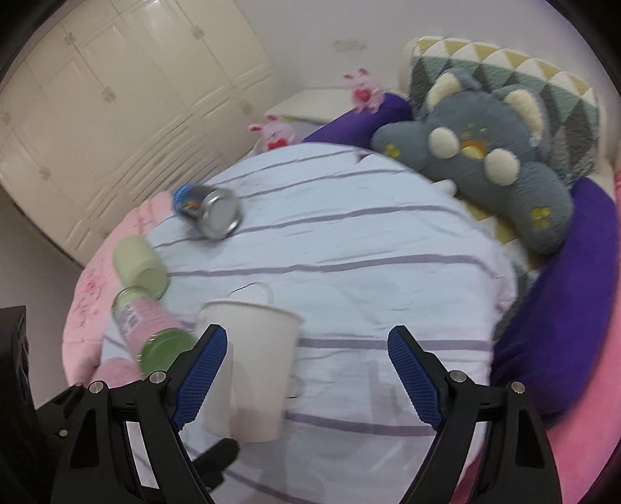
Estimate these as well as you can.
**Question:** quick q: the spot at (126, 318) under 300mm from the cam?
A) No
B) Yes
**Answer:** B) Yes

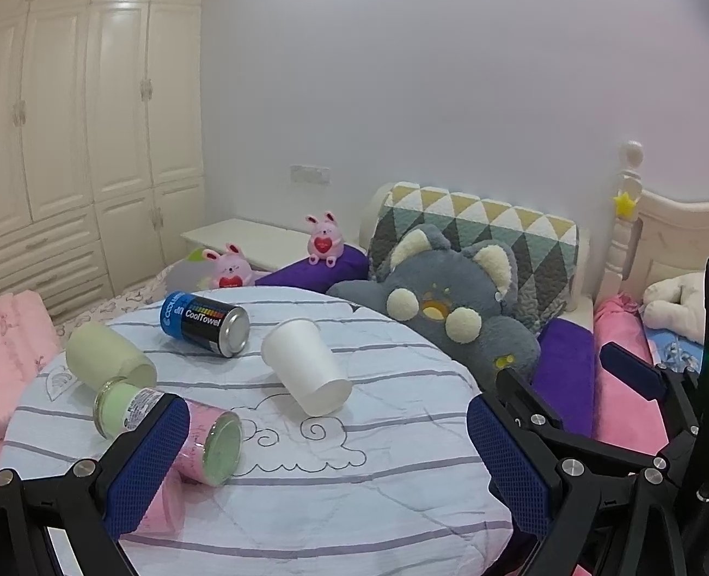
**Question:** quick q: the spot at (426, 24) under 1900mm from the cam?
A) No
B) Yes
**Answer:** B) Yes

